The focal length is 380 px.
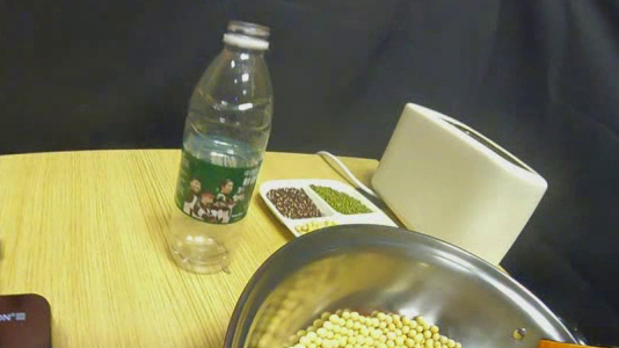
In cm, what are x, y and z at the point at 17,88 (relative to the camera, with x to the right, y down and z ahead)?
(-35.1, -15.0, 36.0)

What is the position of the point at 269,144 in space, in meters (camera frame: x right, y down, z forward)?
(-0.065, -0.056, 0.621)

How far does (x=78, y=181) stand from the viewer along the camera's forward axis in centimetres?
32.3

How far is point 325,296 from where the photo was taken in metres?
0.193

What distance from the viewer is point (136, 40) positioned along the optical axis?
423mm

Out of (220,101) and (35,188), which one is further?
(35,188)

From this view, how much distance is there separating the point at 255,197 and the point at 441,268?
0.220 m

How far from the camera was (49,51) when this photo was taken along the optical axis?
36.4 cm

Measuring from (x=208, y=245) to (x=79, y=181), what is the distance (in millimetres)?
197

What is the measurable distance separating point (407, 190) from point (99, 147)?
413mm

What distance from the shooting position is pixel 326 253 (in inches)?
7.43

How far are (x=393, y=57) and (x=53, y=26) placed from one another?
0.556 metres

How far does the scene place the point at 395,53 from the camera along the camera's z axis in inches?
26.22

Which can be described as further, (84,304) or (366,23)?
(366,23)

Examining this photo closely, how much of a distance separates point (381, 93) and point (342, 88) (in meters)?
0.098

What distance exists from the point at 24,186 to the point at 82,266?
14.8 cm

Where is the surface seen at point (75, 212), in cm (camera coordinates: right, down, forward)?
(-20.0, 3.2, 27.3)

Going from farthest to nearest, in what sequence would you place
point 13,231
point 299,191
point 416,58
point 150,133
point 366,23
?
point 416,58 > point 366,23 > point 150,133 > point 299,191 > point 13,231

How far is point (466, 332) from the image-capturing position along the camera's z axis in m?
0.222

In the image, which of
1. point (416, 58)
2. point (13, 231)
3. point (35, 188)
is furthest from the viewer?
point (416, 58)

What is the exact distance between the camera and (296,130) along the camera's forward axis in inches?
25.14

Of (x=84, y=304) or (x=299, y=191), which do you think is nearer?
(x=84, y=304)

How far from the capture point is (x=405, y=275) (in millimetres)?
221
